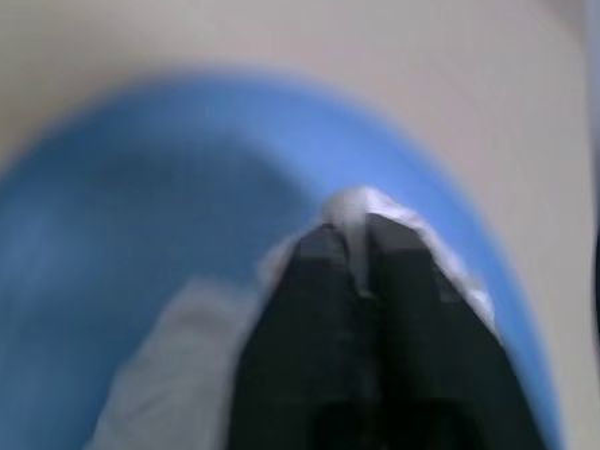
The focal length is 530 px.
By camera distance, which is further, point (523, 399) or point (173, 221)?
point (173, 221)

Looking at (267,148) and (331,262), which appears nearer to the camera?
(331,262)

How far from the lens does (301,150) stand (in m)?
0.19

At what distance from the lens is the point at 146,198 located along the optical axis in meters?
0.15

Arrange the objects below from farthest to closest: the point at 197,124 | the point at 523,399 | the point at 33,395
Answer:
the point at 197,124 → the point at 33,395 → the point at 523,399

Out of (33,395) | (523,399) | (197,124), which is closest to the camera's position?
(523,399)

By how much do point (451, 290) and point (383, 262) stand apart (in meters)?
0.01

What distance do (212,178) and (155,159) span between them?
2.0cm

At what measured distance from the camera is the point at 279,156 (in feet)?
0.62

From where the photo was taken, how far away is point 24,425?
119mm

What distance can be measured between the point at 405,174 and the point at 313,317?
155 mm

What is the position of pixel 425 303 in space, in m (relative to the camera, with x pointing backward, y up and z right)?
(-0.068, -0.010, 0.016)

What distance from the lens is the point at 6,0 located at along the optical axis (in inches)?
6.29

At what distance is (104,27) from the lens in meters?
0.17

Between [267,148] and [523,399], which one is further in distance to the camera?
[267,148]

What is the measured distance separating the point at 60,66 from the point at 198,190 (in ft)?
0.19

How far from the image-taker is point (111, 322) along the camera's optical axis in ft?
0.45

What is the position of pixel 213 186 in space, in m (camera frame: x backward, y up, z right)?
(-0.168, 0.012, -0.027)

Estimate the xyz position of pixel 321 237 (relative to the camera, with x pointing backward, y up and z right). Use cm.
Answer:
(-8.3, -0.2, 0.3)

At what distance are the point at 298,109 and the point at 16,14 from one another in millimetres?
95

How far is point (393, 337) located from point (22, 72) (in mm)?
142

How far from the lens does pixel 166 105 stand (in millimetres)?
157

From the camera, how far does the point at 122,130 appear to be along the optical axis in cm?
14.7
